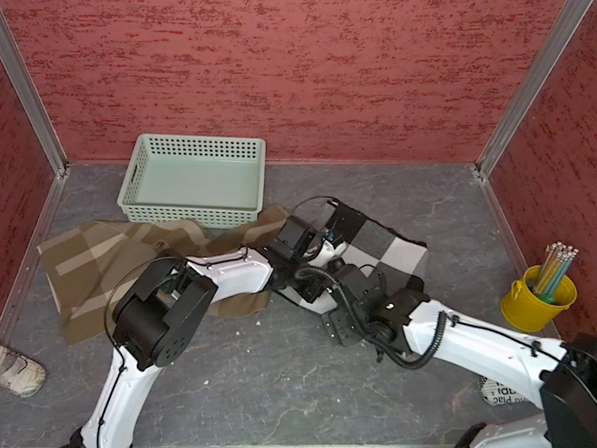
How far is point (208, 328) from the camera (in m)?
0.932
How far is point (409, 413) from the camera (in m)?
0.830
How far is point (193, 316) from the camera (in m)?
0.555
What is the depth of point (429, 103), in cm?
110.8
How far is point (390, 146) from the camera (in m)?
1.227
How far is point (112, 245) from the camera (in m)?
1.056
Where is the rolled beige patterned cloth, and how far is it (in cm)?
(21, 374), 83.8 cm
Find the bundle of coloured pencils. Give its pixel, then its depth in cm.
(558, 257), 84.7 cm
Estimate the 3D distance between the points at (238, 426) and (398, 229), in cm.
58.4
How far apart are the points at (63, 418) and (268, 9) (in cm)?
89.0
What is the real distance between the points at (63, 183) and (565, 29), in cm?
126.2
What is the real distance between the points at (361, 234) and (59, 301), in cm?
70.4
